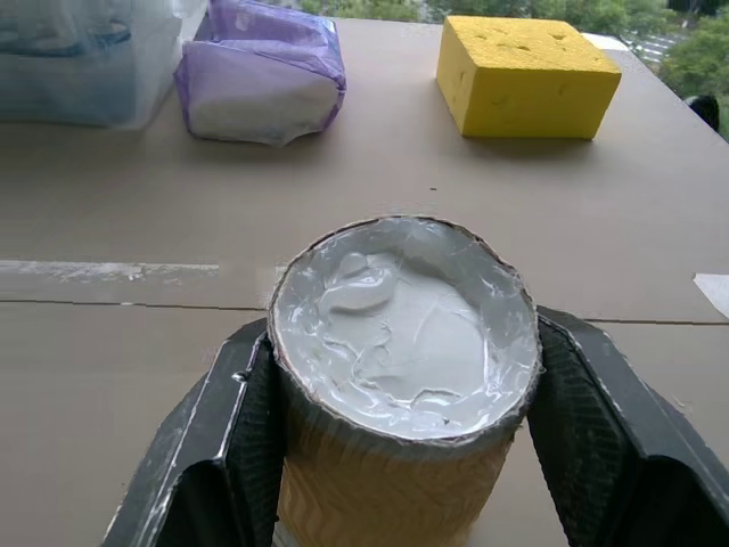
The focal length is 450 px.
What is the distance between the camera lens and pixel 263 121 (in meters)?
0.268

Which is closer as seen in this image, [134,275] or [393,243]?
[393,243]

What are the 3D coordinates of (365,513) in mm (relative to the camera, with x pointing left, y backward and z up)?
(-1, -81, -44)

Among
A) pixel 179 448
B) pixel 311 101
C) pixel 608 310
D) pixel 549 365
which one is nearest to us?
pixel 179 448

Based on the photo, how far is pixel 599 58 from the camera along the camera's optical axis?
29.6 centimetres

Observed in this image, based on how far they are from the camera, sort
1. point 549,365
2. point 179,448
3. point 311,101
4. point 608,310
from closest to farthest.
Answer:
point 179,448, point 549,365, point 608,310, point 311,101

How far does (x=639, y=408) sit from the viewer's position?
0.204ft

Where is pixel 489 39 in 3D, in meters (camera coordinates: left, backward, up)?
(-0.094, -0.317, 0.168)

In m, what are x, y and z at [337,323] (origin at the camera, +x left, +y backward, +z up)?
(0.004, -0.085, -0.009)

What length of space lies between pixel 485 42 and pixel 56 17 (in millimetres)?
268

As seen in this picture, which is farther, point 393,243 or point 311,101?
point 311,101

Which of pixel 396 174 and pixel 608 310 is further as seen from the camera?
pixel 396 174

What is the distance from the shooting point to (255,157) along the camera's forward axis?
288 millimetres

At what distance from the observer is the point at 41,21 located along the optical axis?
25.0cm

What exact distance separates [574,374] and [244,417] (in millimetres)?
53

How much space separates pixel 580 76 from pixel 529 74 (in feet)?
0.112

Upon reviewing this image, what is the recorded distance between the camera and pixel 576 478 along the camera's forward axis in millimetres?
71

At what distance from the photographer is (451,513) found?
8.3cm

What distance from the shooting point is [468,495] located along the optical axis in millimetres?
81

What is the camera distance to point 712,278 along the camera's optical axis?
0.223 metres

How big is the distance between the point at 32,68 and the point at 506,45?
0.305 m

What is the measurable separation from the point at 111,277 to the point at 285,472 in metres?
0.158
